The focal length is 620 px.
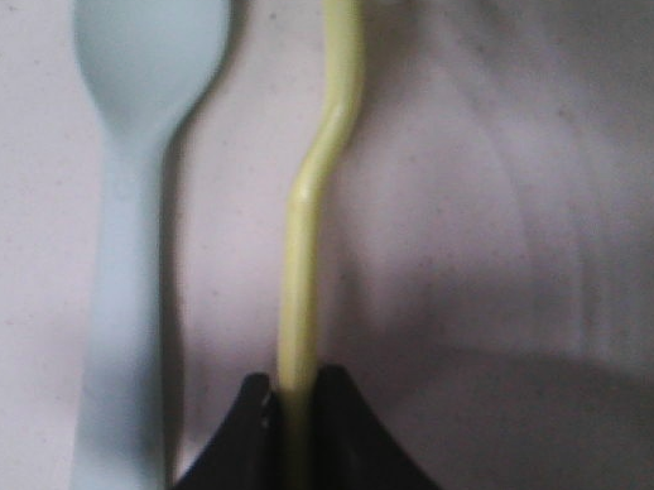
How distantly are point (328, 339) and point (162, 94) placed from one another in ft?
0.181

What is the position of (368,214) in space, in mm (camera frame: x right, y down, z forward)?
(8, -6, 116)

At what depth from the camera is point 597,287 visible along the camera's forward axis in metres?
0.114

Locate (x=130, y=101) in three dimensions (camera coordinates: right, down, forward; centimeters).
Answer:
(-3.7, -2.7, 11.6)

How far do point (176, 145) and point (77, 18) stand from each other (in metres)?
0.031

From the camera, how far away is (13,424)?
5.05 inches

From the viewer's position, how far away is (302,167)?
11.2 centimetres

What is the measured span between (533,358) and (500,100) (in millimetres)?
47

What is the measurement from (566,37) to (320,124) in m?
0.045

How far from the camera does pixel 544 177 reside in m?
0.113

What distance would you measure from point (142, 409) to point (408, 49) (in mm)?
84

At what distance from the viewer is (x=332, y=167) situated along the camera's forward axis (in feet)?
0.366

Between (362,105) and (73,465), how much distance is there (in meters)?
0.091

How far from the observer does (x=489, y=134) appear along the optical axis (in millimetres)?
113

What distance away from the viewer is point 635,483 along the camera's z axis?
116 millimetres

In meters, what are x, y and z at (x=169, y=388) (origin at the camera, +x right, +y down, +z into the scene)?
(-0.031, 0.028, 0.121)

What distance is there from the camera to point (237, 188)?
11.9cm

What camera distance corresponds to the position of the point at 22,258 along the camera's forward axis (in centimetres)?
12.6
